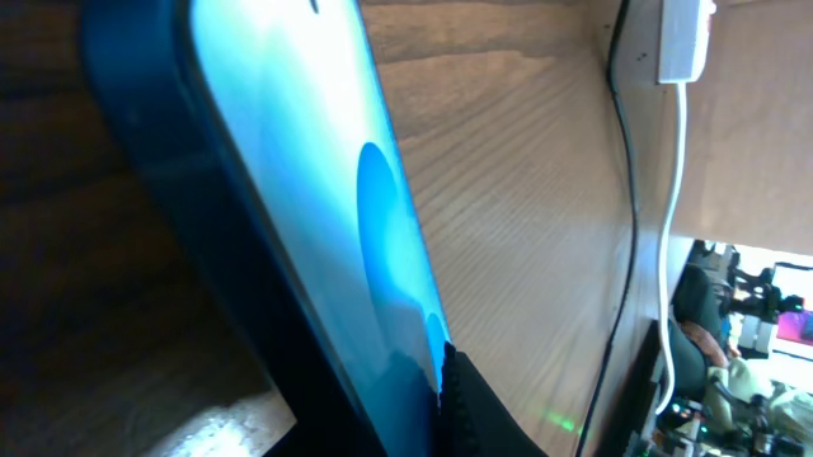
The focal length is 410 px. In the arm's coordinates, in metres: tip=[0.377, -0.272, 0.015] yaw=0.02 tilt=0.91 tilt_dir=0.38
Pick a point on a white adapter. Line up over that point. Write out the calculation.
White adapter: pixel (676, 67)
Where the gripper would land: (336, 344)
Error right in the image ≈ 0.327 m
Error up in the image ≈ 0.122 m
Image right, in the arm's axes = (cos(yaw), sin(yaw)) = (cos(0.02), sin(0.02)) = (1.000, 0.020)
Image up, in the arm's axes = (-sin(yaw), cos(yaw)) = (-0.020, 1.000)
Move = error right × image right + error up × image up = 0.327 × (1.000, 0.020) + 0.122 × (-0.020, 1.000) = (0.325, 0.129) m
New position = tip + move = (0.377, -0.272) + (0.325, 0.129) = (0.702, -0.143) m
Distance to move = √(0.325² + 0.129²) = 0.350 m
Lined up already (within 0.02 m)? 0.350 ≥ 0.02, so no
